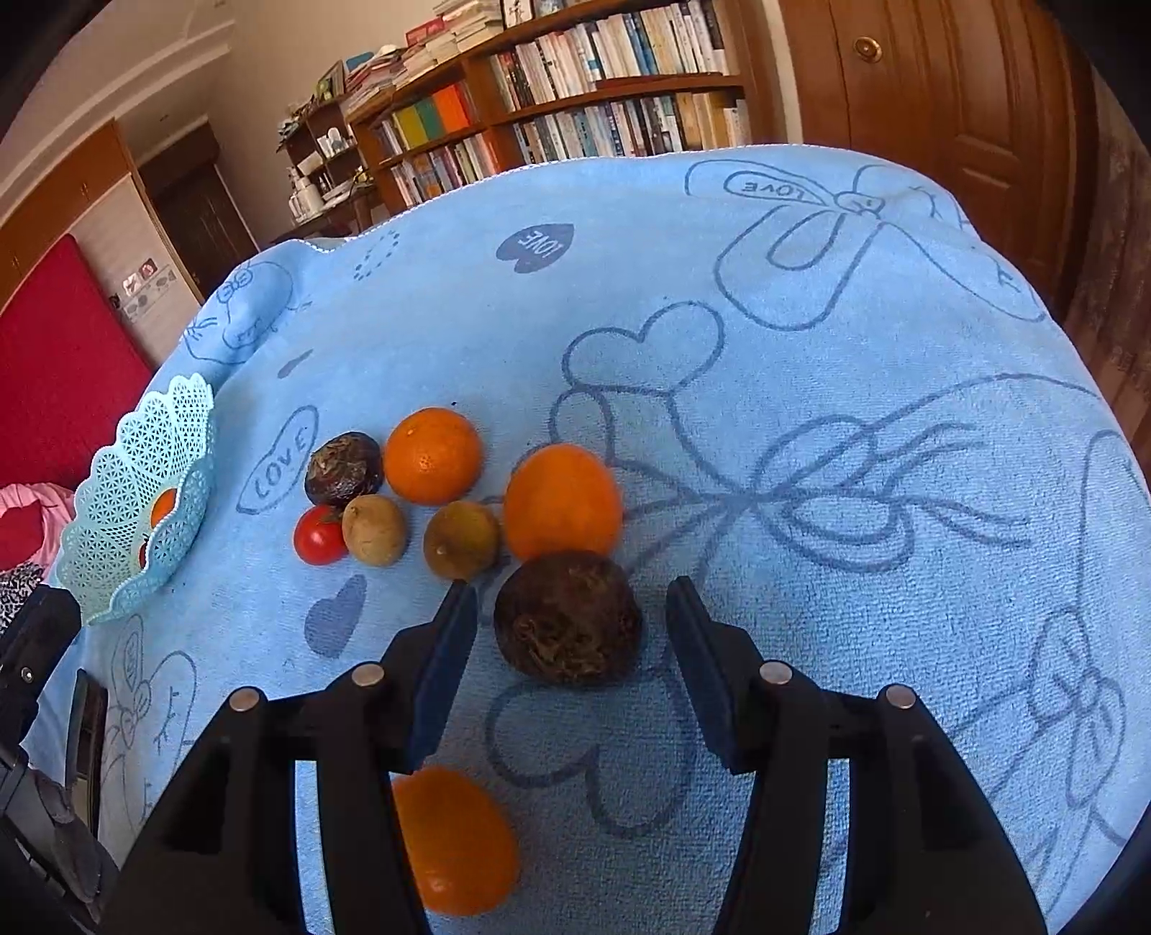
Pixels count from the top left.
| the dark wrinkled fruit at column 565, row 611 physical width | 0.038 m |
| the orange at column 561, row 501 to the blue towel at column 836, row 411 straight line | 0.112 m |
